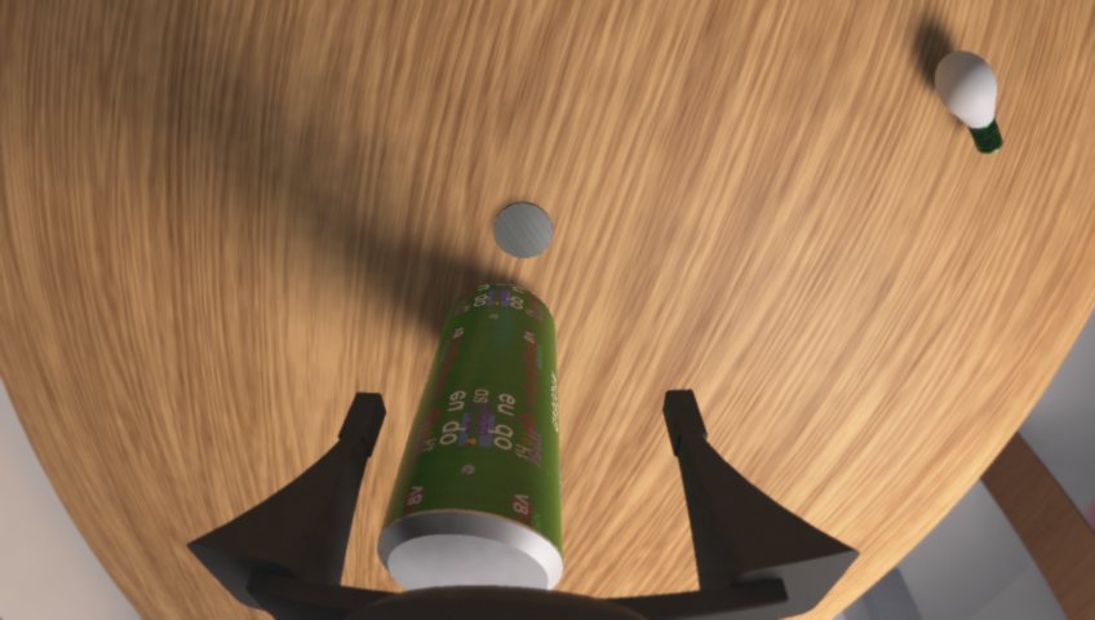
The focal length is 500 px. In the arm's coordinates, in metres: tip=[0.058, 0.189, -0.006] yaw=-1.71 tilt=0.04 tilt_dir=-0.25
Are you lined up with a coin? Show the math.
Coin: at (523, 230)
Going straight down, the gripper lands at: (529, 275)
Gap right in the picture ≈ -0.002 m
Gap up in the picture ≈ 0.023 m
Picture right, in the arm's axes = (cos(yaw), sin(yaw)) = (cos(-1.71), sin(-1.71)) = (-0.139, -0.990)
Picture up, in the arm's axes = (-sin(yaw), cos(yaw)) = (0.990, -0.139)
Move = gap right × picture right + gap up × picture up = -0.002 × (-0.139, -0.990) + 0.023 × (0.990, -0.139) = (0.023, -0.001) m
New position = tip + move = (0.058, 0.189) + (0.023, -0.001) = (0.081, 0.188) m
Length of the move = √(0.023² + (-0.001)²) = 0.023 m
Lined up (within 0.02 m)? 0.023 ≥ 0.02, so no
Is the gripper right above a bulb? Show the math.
Bulb: at (970, 96)
Going straight down, the gripper lands at: (529, 275)
Gap right in the picture ≈ 0.198 m
Gap up in the picture ≈ 0.103 m
Picture right, in the arm's axes = (cos(yaw), sin(yaw)) = (cos(-1.71), sin(-1.71)) = (-0.139, -0.990)
Picture up, in the arm's axes = (-sin(yaw), cos(yaw)) = (0.990, -0.139)
Move = gap right × picture right + gap up × picture up = 0.198 × (-0.139, -0.990) + 0.103 × (0.990, -0.139) = (0.074, -0.210) m
New position = tip + move = (0.058, 0.189) + (0.074, -0.210) = (0.132, -0.021) m
Length of the move = √(0.074² + (-0.210)²) = 0.223 m
Lined up (within 0.02 m)? 0.223 ≥ 0.02, so no
